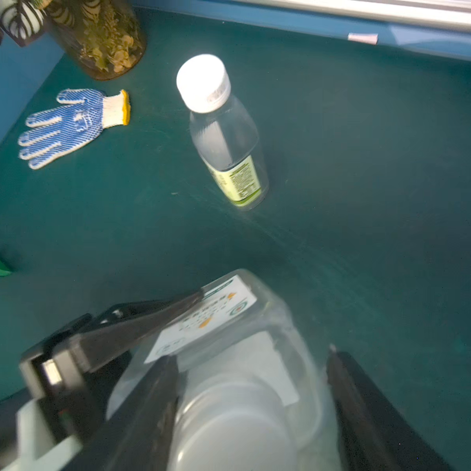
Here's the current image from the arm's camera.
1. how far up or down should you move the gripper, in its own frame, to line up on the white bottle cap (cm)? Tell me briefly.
Offset is 8.5 centimetres up.
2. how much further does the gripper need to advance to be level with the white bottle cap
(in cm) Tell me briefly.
Close to 16.3 centimetres.
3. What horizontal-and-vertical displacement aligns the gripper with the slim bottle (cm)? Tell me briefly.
3.0 centimetres left and 5.4 centimetres up, roughly.
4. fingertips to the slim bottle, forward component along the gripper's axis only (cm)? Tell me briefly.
The slim bottle is 18.6 centimetres ahead.
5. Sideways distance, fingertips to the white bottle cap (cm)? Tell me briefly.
Maybe 4.0 centimetres left.
